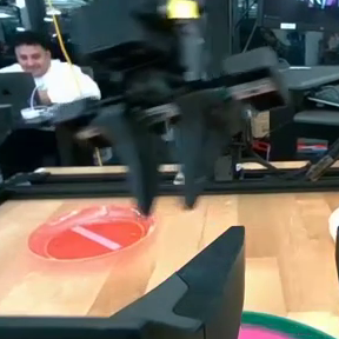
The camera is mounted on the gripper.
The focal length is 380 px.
Which is at a greater distance from the camera, the person seen at (x=51, y=71) or pixel (x=148, y=274)? -> The person seen at (x=51, y=71)
How far is pixel (x=26, y=72) from where the picture was taken? A rough figure will do. Say it as you would aloud. -> Seven feet
please estimate depth for pixel (x=43, y=101)
A rough figure will do. Say it as you would aloud. -> Seven feet
What distance separates pixel (x=43, y=153) from the camera? A rough figure will do. Say it as you would aloud. -> Eight feet
Out of pixel (x=319, y=145) and pixel (x=37, y=37), which one is the farther away? -> Pixel (x=37, y=37)
How far does pixel (x=46, y=68) lie from the point of view of this shot? A rough figure will do. Say it as you would aloud. -> Eight feet
